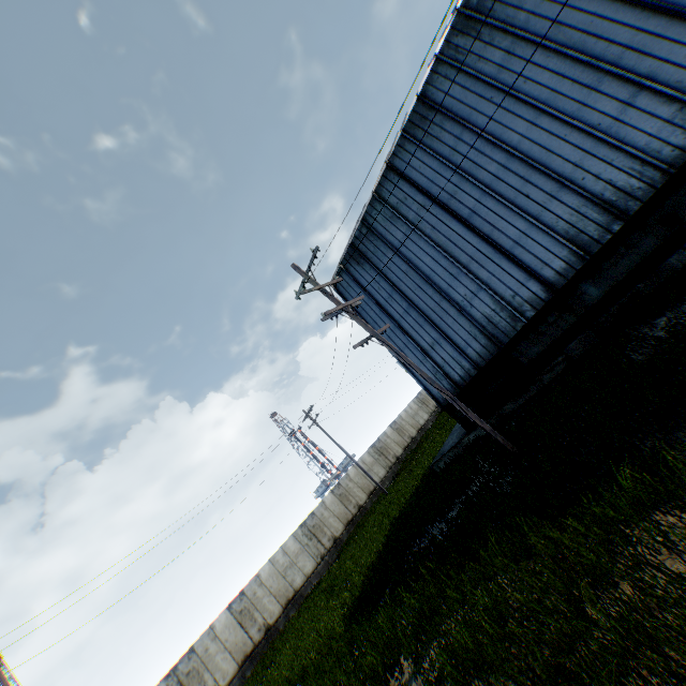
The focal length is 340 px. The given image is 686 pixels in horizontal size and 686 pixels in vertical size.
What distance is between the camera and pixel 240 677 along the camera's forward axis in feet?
64.5

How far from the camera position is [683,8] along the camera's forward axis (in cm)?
902

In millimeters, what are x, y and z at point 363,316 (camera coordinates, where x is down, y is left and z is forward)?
(-1477, -1176, 19297)

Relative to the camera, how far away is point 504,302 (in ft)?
44.5

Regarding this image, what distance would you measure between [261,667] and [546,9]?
30.5 meters

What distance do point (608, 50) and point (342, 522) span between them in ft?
101

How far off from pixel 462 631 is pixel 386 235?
50.4 ft

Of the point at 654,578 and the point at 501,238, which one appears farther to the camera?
the point at 501,238

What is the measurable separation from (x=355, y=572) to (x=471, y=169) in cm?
1800

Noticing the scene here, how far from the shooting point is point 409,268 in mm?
16547

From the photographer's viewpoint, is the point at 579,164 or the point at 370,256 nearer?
the point at 579,164

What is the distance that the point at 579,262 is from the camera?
11.7 metres

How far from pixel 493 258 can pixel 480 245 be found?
2.51ft

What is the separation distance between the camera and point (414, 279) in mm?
16484

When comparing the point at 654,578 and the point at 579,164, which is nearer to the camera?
the point at 654,578

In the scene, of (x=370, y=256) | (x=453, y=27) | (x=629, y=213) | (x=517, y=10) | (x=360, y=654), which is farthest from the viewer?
(x=370, y=256)

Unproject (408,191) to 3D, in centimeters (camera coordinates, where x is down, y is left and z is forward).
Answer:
(-700, -304, 1582)

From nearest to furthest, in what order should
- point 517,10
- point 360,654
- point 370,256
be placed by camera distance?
point 360,654, point 517,10, point 370,256

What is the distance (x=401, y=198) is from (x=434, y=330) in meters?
6.41

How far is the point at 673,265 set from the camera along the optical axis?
10039 mm

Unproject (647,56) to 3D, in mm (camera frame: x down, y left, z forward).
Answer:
(-8059, -8571, 9641)

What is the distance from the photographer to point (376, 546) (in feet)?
53.4

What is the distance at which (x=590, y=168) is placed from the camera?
1101 centimetres
